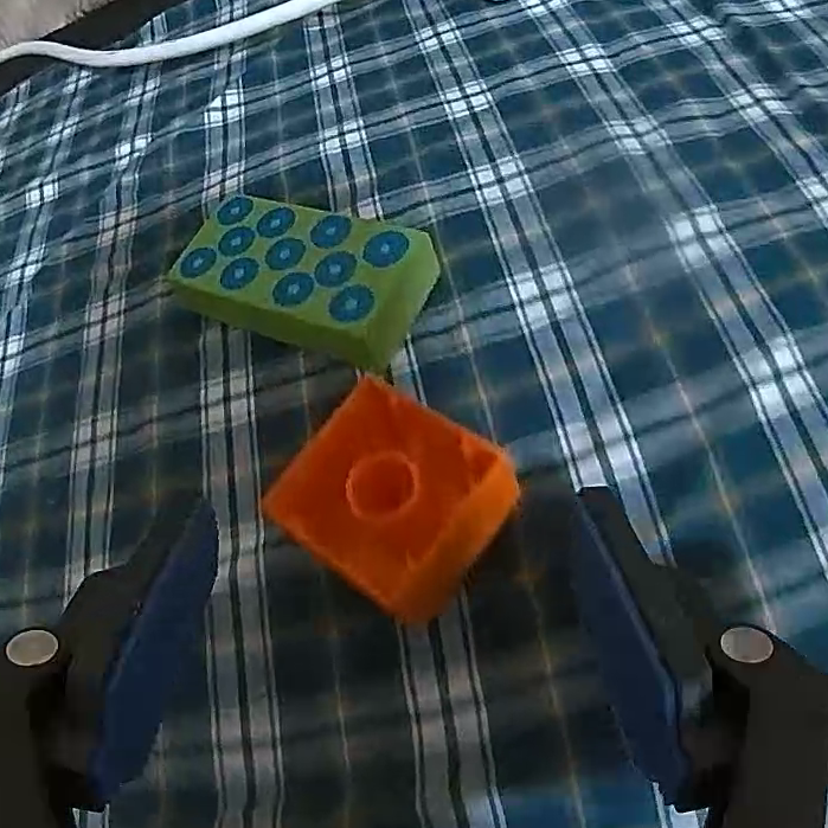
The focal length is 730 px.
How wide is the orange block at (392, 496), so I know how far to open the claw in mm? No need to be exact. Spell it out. Thirty-five millimetres
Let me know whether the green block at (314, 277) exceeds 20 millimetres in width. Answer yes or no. Yes
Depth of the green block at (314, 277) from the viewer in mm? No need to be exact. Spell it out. One hundred sixty-two millimetres
